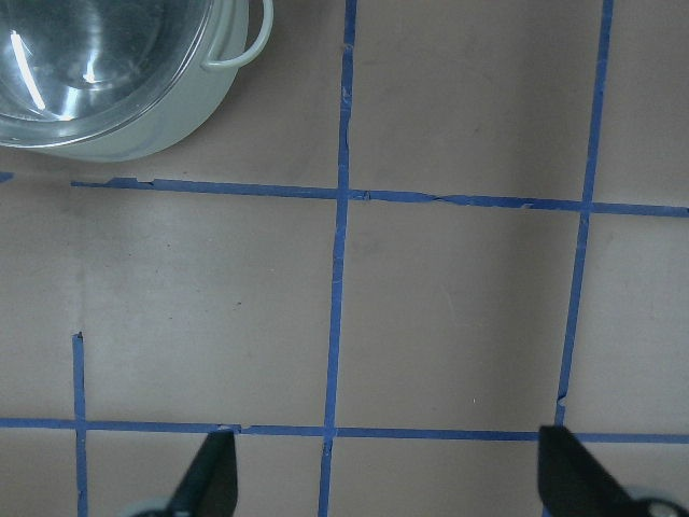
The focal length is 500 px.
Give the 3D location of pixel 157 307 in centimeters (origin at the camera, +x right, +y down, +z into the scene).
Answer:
(-17.9, 4.6, 47.5)

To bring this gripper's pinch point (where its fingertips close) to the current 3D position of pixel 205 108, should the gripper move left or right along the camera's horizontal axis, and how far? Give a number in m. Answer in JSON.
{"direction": "left", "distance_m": 0.117}

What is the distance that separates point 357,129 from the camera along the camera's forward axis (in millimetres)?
459

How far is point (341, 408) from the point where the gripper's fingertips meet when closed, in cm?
35.1

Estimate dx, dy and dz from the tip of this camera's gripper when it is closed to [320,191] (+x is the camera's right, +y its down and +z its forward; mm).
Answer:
(-36, -120, 306)

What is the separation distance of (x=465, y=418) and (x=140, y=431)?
1.061 ft

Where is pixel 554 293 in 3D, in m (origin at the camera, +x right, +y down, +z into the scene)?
(0.204, 0.034, 0.491)

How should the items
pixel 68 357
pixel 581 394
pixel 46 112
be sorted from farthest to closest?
pixel 581 394, pixel 68 357, pixel 46 112

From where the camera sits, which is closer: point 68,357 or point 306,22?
point 306,22

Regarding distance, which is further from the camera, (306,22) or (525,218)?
(525,218)

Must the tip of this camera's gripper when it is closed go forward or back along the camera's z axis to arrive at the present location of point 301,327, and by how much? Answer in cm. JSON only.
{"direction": "forward", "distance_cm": 32.4}

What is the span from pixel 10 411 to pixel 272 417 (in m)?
0.254

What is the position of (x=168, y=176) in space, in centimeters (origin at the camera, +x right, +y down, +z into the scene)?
(-16.3, -7.5, 45.7)

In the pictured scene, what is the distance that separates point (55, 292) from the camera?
468 mm

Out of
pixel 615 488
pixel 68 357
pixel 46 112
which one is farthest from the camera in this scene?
pixel 68 357

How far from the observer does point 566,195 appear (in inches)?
18.79

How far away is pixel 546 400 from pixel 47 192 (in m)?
0.519

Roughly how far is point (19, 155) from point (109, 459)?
11.85 inches

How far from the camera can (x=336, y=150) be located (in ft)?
1.513

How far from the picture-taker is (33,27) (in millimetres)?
392

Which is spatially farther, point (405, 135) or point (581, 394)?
point (581, 394)

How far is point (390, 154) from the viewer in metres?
0.464

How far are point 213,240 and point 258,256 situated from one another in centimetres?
4.4

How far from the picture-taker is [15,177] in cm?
45.1

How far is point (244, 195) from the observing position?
1.520ft

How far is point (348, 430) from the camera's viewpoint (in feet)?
1.647

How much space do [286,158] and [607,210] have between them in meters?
0.310
